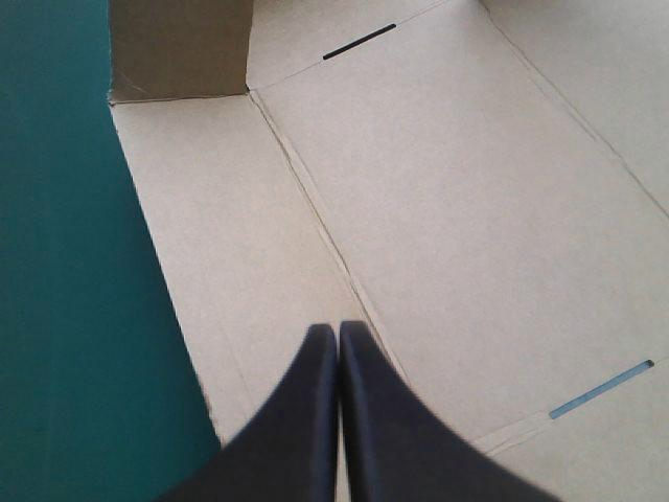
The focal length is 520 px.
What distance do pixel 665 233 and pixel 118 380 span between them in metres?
0.320

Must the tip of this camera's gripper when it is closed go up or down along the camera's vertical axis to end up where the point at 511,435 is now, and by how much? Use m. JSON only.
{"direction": "down", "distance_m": 0.073}

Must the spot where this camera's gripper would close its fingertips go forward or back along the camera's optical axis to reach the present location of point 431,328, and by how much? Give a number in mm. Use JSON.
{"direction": "forward", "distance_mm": 167}

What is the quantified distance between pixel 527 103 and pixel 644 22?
9.9 centimetres

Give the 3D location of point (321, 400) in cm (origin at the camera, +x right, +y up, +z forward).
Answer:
(-0.1, -2.8, 8.4)

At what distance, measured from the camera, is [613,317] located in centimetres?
27.5

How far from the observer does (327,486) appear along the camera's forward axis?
6.1 cm

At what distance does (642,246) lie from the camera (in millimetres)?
288

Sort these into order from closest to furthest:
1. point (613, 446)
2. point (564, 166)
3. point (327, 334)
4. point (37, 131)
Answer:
point (327, 334)
point (613, 446)
point (564, 166)
point (37, 131)

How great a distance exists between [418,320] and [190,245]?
0.139 m

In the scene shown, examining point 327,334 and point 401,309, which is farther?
point 401,309

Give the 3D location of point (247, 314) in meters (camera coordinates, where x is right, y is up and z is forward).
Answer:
(-0.046, -0.050, 0.288)

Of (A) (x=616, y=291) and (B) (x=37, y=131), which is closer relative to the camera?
(A) (x=616, y=291)

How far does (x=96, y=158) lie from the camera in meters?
0.374

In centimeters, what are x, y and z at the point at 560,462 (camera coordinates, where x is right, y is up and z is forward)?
(11.1, -11.5, 25.2)

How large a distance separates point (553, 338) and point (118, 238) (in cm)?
27.1

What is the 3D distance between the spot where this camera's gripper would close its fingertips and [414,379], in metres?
0.172

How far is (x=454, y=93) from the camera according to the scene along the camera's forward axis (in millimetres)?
349

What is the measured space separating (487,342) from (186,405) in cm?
17.0

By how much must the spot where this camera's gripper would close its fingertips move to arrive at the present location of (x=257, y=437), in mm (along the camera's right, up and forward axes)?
(-12, 2, -47)

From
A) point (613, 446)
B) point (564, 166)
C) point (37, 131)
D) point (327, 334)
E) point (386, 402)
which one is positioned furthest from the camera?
point (37, 131)

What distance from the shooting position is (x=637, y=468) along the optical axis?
24.6 centimetres

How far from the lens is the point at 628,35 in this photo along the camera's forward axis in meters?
0.344

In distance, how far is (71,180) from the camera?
36.9 centimetres

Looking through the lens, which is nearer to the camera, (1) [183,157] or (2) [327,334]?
(2) [327,334]

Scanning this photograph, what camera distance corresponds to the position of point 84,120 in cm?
39.0

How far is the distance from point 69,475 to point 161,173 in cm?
17.9
